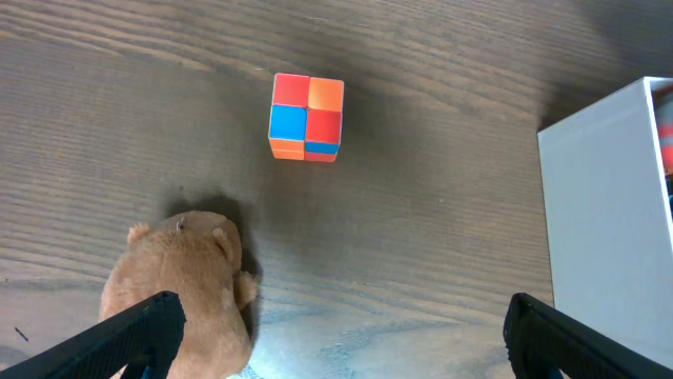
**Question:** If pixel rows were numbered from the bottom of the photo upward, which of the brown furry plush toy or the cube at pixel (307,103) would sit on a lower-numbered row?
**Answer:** the brown furry plush toy

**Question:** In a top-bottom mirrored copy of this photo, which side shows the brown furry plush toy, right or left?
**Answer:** left

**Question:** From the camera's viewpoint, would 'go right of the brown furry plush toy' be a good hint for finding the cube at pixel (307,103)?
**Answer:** yes

